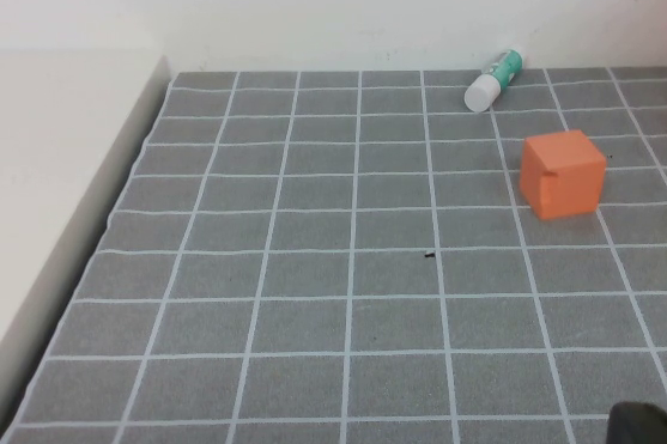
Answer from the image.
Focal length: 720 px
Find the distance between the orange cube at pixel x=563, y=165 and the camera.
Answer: Somewhere near 0.415 metres.
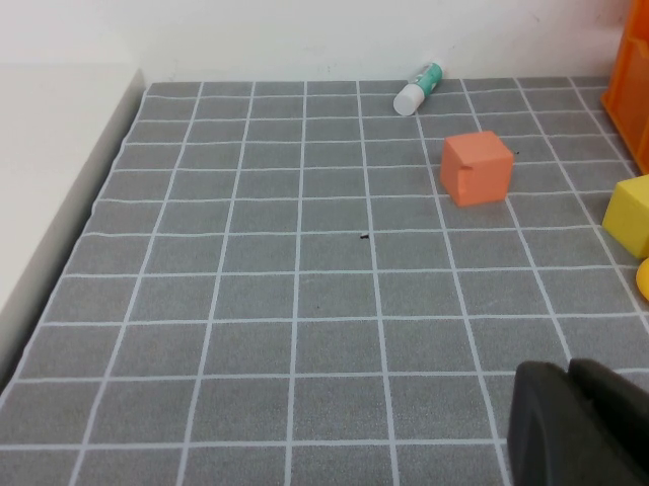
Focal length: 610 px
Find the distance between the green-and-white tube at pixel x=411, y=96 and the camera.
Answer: Somewhere near 0.523 metres.
